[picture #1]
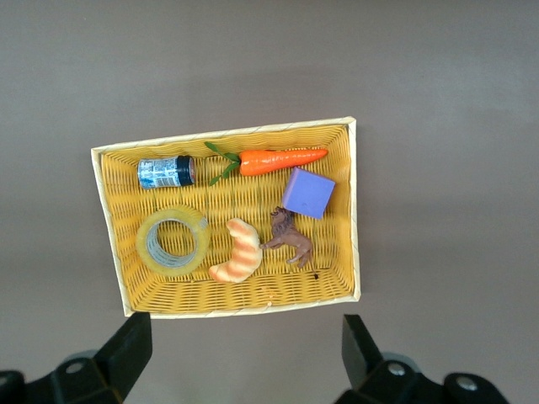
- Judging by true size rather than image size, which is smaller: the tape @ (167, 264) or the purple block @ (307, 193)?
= purple block
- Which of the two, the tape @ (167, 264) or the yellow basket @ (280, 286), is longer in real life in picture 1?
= yellow basket
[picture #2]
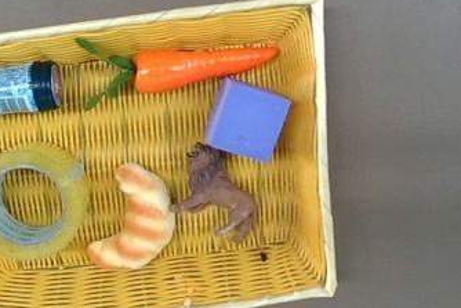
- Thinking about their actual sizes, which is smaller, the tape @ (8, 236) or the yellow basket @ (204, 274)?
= tape
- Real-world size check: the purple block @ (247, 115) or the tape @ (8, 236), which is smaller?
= purple block
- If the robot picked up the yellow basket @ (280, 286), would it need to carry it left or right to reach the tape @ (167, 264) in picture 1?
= left
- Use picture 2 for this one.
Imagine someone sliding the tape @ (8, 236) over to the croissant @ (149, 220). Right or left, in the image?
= right
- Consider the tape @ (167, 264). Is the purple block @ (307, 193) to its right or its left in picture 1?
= right
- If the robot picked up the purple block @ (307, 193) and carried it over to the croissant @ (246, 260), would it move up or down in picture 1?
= down
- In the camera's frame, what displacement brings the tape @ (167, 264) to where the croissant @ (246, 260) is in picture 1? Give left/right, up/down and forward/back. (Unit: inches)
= 5.1 right; 0.2 up; 0.2 forward
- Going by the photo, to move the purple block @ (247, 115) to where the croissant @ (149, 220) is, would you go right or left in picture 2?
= left
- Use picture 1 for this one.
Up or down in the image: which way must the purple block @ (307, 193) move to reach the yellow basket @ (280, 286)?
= down
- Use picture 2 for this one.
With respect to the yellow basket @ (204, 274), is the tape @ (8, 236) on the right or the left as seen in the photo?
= left
